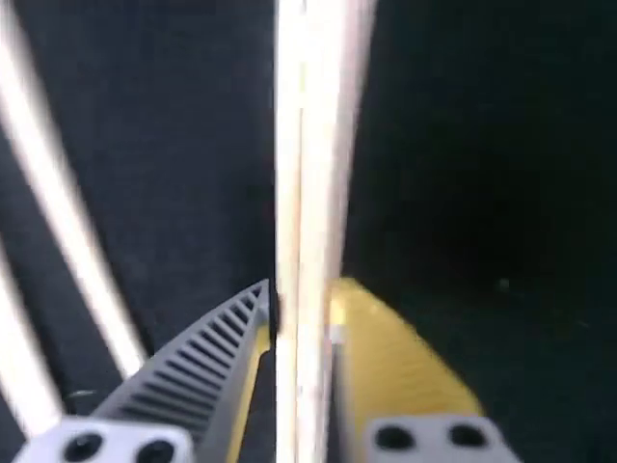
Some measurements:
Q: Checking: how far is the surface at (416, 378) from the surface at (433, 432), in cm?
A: 1.7 centimeters
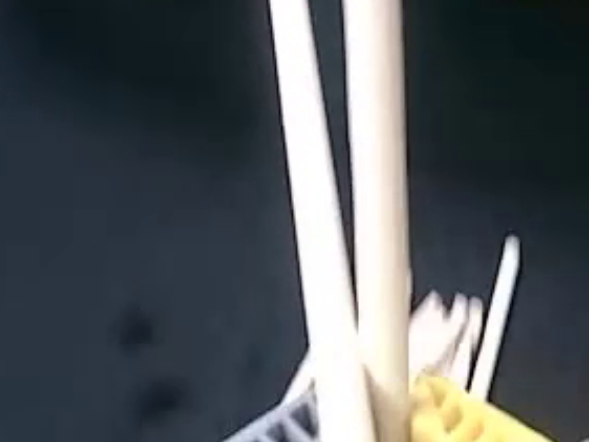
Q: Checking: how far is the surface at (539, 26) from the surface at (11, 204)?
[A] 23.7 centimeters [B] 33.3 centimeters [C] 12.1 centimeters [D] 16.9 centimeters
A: [A] 23.7 centimeters
